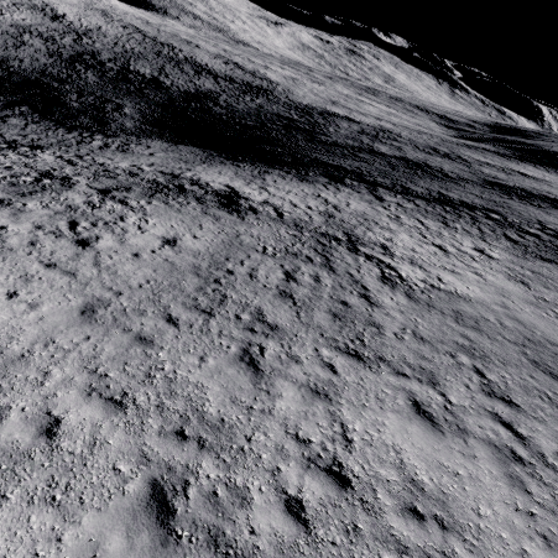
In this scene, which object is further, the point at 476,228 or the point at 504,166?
the point at 504,166

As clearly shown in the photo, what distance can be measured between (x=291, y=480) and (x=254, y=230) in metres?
14.4

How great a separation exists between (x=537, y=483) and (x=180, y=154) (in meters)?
41.3

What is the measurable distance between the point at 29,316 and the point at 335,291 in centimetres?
911

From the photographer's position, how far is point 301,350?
10026 millimetres

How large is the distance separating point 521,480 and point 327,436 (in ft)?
12.8

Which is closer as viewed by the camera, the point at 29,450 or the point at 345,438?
the point at 29,450

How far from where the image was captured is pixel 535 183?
5277 cm

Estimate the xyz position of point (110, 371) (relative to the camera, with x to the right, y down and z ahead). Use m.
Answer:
(-3.31, 1.86, 7.95)

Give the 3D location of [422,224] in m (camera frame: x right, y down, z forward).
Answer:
(9.95, -3.68, 27.08)

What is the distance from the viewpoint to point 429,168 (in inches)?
1958

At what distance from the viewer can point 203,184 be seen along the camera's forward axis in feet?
93.3

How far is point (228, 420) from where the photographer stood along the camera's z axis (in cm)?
726

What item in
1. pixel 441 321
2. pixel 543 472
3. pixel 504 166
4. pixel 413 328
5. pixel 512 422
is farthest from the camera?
pixel 504 166

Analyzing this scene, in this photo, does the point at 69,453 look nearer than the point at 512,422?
Yes

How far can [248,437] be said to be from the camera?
6937 mm

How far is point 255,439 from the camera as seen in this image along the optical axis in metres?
6.91

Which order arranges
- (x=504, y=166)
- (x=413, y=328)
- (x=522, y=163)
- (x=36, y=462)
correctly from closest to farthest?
(x=36, y=462)
(x=413, y=328)
(x=504, y=166)
(x=522, y=163)

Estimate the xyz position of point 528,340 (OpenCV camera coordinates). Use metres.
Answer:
(8.82, 2.18, 13.24)

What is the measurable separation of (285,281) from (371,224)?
12402 millimetres

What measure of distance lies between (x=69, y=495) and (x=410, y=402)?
22.3 ft

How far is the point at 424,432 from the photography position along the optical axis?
7.91m

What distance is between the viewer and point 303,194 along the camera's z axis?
98.8 ft
